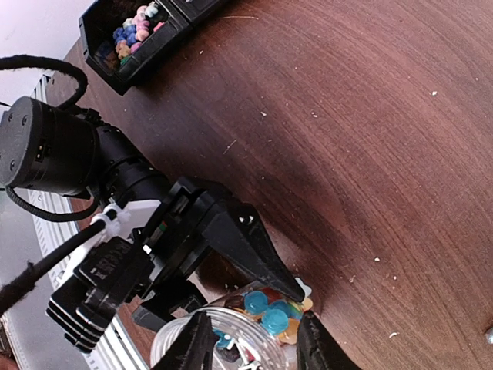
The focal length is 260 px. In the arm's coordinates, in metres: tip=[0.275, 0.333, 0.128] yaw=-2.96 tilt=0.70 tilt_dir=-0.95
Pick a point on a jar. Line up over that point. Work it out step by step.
Jar: at (271, 327)
Where the gripper would land: (288, 292)
Error right in the image ~ -0.005 m
Error up in the image ~ -0.016 m
Image right, in the arm's axes = (cos(yaw), sin(yaw)) = (cos(-2.96), sin(-2.96)) = (-0.984, -0.181)
Image up, in the arm's axes = (-sin(yaw), cos(yaw)) = (0.181, -0.984)
Move = error right * image right + error up * image up = -0.005 * (-0.984, -0.181) + (-0.016) * (0.181, -0.984) = (0.002, 0.017) m
Target = tip + move = (0.275, 0.333) + (0.002, 0.017) = (0.277, 0.350) m
Distance to move = sqrt(0.002**2 + 0.017**2) = 0.017 m
Already lined up (within 0.02 m)? 0.017 < 0.02, so yes
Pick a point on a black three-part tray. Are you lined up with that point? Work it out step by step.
Black three-part tray: at (180, 15)
Where the gripper would land: (288, 292)
Error right in the image ~ -0.106 m
Error up in the image ~ 0.272 m
Image right, in the arm's axes = (cos(yaw), sin(yaw)) = (cos(-2.96), sin(-2.96)) = (-0.984, -0.181)
Image up, in the arm's axes = (-sin(yaw), cos(yaw)) = (0.181, -0.984)
Move = error right * image right + error up * image up = -0.106 * (-0.984, -0.181) + 0.272 * (0.181, -0.984) = (0.154, -0.248) m
Target = tip + move = (0.275, 0.333) + (0.154, -0.248) = (0.429, 0.085) m
Distance to move = sqrt(0.154**2 + (-0.248)**2) = 0.292 m
Lined up (within 0.02 m)? 0.292 >= 0.02, so no
